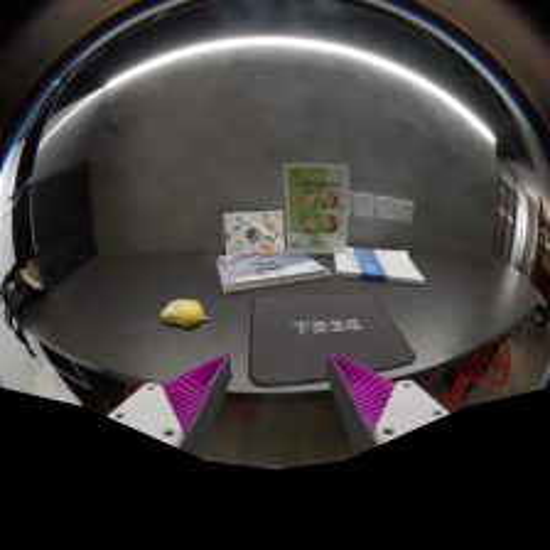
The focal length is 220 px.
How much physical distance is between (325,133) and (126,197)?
0.832m

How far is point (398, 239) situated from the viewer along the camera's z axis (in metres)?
0.828

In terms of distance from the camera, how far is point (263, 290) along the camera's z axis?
53.8 cm

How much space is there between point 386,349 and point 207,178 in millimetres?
758

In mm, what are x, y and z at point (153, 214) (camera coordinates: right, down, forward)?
(-489, -239, 739)

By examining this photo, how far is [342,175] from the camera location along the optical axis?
64.3 centimetres

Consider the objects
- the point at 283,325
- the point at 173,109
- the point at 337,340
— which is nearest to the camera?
the point at 337,340

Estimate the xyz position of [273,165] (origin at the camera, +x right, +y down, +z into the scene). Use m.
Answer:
(-0.006, -0.386, 0.697)

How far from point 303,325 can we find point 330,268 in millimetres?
311

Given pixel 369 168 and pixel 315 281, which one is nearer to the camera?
pixel 315 281

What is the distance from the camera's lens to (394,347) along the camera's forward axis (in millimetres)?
337

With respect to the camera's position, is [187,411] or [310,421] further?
[310,421]

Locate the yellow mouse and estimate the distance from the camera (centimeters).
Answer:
(182, 313), 38.8 centimeters

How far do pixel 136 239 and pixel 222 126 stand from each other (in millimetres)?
577

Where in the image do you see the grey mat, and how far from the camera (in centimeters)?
(332,340), 37.0 centimeters

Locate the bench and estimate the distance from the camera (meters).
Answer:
[99, 308], 0.416 meters

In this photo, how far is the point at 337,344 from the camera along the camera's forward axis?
35.7 cm

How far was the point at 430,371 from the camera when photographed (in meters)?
0.289

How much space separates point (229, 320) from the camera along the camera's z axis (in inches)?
16.78

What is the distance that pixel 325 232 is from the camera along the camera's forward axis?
731 millimetres
